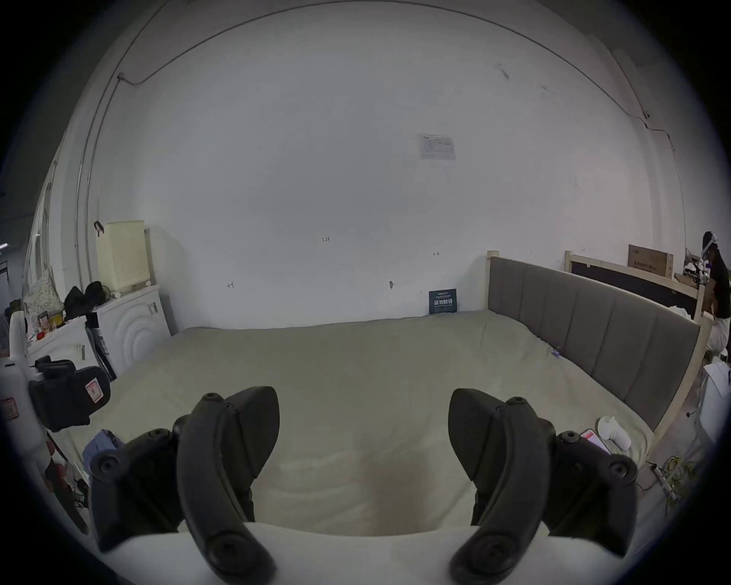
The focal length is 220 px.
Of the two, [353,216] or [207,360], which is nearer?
[207,360]

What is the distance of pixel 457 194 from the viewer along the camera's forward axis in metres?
1.095

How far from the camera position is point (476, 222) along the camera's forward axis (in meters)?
1.137

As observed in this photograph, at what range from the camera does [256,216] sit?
1.090 m

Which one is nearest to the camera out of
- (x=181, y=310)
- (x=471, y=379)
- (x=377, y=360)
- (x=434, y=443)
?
(x=434, y=443)

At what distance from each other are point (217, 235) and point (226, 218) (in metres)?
0.122

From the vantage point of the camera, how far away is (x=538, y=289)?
0.713 m

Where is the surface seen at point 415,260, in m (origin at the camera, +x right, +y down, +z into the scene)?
(0.280, -0.184, 1.185)

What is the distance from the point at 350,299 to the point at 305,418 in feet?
2.564

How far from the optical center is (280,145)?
0.991 meters

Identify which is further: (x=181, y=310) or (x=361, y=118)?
(x=181, y=310)

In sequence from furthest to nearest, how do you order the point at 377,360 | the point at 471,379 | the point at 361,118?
the point at 361,118 → the point at 377,360 → the point at 471,379

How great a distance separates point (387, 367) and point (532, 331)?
643mm

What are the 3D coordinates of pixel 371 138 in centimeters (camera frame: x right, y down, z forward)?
(3.0, -85.8, 100.5)

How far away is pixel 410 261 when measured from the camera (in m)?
1.186

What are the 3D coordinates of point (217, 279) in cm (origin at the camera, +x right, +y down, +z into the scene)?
(-93.9, -8.5, 117.0)

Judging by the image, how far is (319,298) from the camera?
1216 millimetres

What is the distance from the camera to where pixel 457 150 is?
1026 millimetres

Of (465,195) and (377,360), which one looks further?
(465,195)

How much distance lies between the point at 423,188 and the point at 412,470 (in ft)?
4.022

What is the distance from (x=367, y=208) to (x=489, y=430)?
116.0cm

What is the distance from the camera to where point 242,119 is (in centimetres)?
92.0

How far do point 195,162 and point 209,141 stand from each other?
6.70 inches
